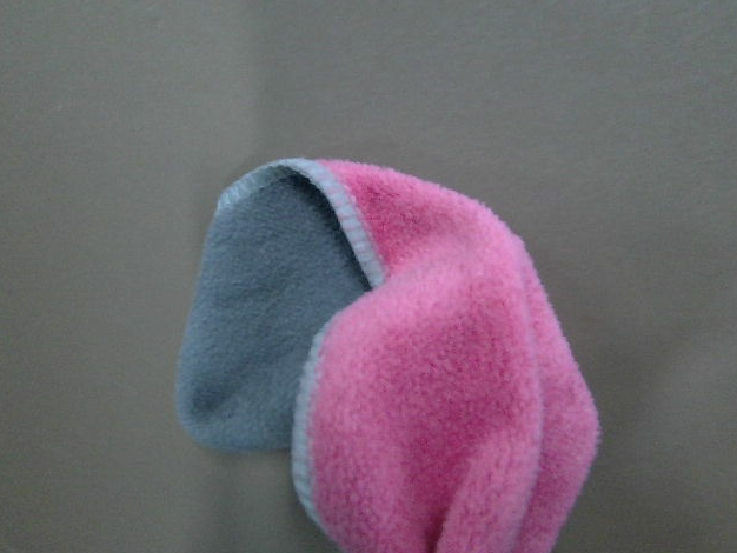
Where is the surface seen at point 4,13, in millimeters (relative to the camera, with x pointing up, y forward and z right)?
(89, 183, -123)

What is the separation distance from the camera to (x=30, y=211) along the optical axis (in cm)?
19.8

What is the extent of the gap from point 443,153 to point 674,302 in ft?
0.263

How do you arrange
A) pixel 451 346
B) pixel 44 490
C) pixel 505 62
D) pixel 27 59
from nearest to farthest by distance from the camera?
pixel 451 346
pixel 505 62
pixel 27 59
pixel 44 490

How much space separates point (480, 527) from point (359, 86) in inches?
4.91

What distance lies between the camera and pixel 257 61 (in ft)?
0.550

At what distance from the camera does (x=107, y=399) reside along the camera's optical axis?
21.0 centimetres

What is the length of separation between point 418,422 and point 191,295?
0.320 feet

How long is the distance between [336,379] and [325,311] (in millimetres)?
41

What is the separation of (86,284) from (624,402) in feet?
0.619

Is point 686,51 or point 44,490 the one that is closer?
point 686,51

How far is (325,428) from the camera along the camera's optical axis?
0.131 metres

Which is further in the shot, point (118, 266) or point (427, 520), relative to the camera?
point (118, 266)

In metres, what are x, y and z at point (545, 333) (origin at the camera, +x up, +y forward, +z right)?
(-0.014, 0.137, 0.045)

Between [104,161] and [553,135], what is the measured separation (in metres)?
0.147

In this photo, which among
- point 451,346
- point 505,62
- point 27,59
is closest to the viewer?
point 451,346

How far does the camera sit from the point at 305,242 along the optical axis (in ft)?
0.550

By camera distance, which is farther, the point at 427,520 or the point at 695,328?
the point at 695,328

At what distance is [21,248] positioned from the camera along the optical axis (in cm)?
20.3

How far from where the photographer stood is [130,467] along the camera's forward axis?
0.216 m

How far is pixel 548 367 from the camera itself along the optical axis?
0.444 ft

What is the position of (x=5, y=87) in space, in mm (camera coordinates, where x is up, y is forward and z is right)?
(66, 189, -126)

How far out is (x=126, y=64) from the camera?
0.581 ft
